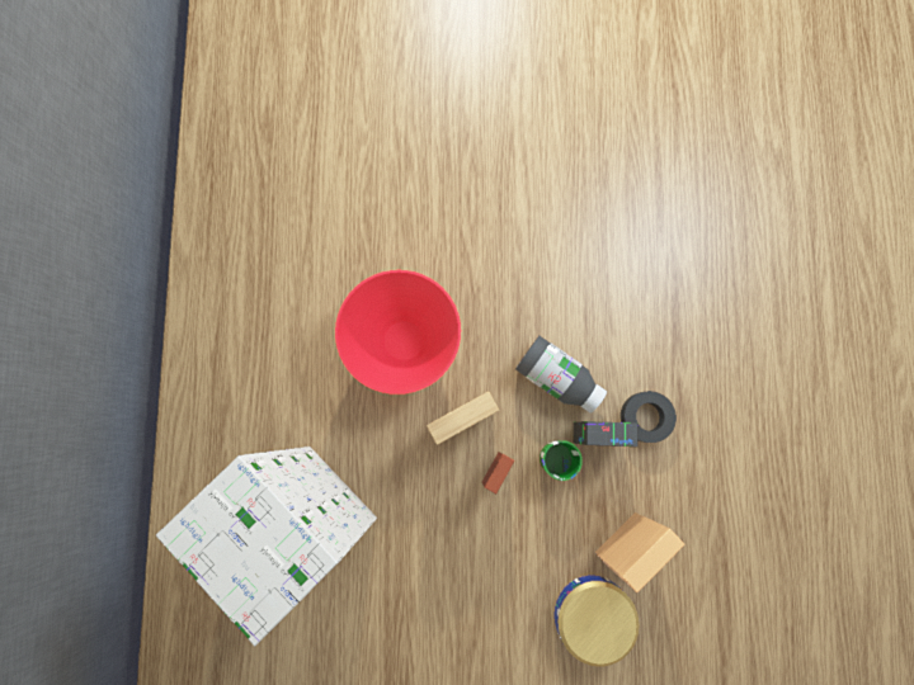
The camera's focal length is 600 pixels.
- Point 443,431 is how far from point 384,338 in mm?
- about 158 millimeters
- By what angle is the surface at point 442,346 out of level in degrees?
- about 59°
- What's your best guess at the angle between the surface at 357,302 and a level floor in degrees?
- about 66°
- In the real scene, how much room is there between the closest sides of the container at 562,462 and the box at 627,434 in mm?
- about 5 millimeters
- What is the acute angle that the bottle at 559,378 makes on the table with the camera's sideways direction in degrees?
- about 36°
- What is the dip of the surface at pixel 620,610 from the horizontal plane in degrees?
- about 0°
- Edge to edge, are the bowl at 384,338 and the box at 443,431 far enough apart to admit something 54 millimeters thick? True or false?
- false
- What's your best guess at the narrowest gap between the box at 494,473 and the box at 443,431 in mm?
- about 41 millimeters
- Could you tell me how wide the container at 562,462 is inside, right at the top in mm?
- about 38 millimeters
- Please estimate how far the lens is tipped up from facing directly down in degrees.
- about 8°
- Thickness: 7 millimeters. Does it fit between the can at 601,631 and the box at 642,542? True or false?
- true
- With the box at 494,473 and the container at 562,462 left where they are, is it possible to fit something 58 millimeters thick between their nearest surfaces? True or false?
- false
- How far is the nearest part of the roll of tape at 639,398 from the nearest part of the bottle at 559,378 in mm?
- about 29 millimeters
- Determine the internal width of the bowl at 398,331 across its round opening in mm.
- about 127 millimeters
